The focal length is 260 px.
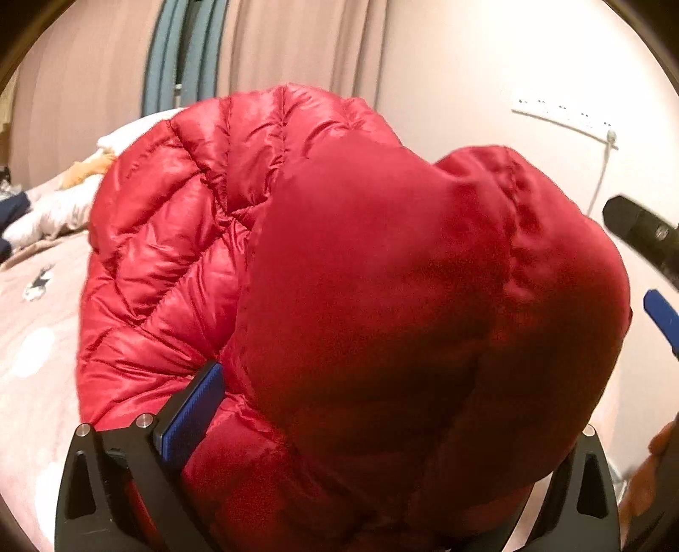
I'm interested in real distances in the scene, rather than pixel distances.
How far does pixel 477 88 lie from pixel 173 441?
1339 millimetres

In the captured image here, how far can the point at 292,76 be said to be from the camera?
111.8 cm

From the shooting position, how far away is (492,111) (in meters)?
0.757

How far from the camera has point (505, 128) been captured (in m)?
0.739

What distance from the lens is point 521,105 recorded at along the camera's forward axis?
2.045ft

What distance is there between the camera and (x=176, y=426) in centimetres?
6.1

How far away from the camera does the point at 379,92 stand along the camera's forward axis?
1326mm

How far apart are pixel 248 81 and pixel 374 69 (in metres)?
0.806

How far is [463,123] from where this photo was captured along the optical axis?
917mm

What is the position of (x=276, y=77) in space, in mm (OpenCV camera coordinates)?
(-355, -1210, 1092)

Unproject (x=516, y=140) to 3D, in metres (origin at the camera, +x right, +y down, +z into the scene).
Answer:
(0.689, -0.586, 0.720)

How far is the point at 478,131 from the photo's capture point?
2.832ft

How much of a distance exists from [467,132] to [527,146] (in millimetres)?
318

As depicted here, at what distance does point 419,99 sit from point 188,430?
5.089ft

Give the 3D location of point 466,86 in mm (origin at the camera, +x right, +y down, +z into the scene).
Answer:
(576, -924, 808)

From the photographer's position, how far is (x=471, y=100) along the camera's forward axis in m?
0.824

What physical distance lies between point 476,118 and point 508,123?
6.69 inches
